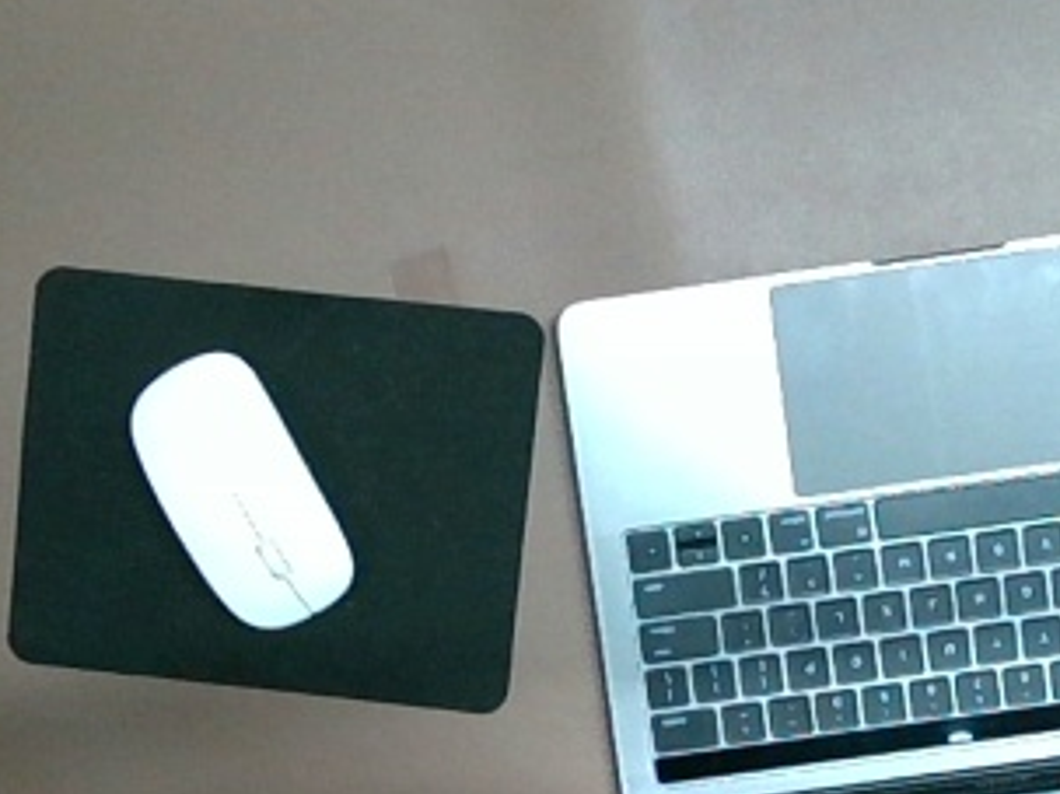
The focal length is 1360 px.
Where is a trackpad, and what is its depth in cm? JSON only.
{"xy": [974, 369], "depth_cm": 53.1}
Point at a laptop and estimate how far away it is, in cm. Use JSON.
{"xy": [981, 526], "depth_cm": 53.3}
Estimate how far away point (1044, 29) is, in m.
0.526
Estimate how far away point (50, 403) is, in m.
0.546
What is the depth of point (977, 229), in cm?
53.2
